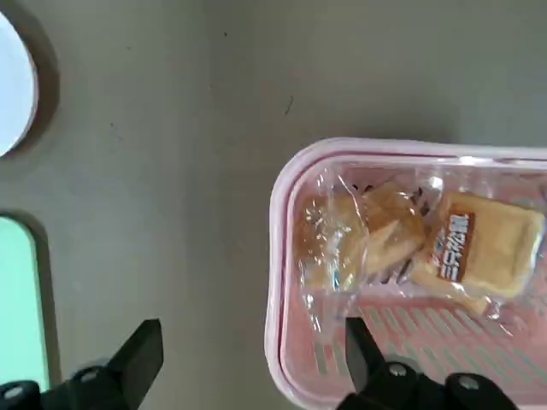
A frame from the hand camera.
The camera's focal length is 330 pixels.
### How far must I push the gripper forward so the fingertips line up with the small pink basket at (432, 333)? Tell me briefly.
Looks like 16.0 centimeters.

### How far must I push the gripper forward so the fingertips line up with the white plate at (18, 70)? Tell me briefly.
Looks like 20.5 centimeters.

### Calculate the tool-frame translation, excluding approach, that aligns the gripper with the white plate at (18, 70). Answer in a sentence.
To center the white plate at (18, 70) on the tool axis, the gripper moves 25.7 centimeters left and 17.3 centimeters up.

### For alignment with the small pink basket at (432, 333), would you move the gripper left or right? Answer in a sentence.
I'm going with right.

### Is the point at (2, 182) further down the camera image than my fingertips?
No.

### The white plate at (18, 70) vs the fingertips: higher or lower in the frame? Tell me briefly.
The white plate at (18, 70) is higher in the frame.

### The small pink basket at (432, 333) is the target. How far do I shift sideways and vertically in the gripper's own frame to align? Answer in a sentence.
It's 16.3 centimeters right and 9.0 centimeters down in the gripper's frame.

